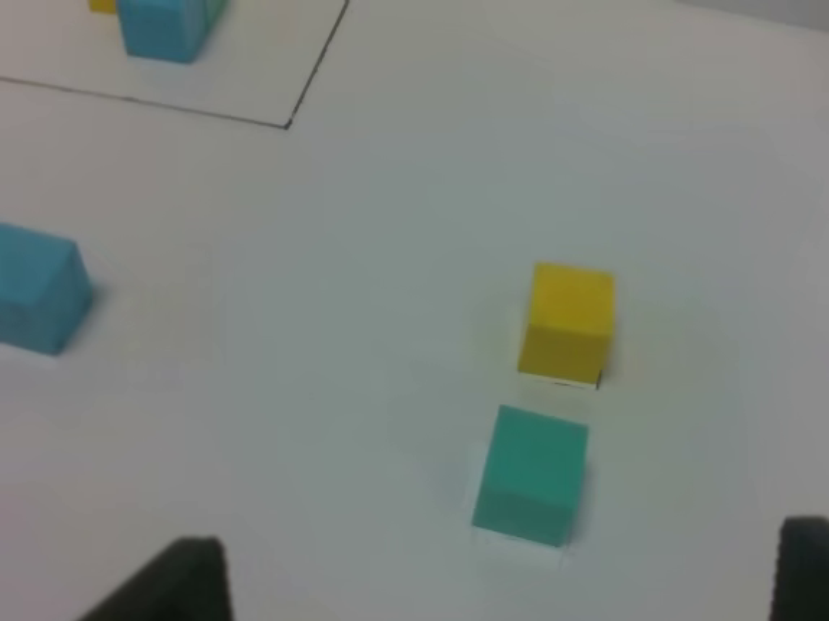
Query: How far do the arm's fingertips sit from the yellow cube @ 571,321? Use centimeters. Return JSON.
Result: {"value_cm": 29.5}
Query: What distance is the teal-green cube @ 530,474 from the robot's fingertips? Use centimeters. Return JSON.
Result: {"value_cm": 24.0}
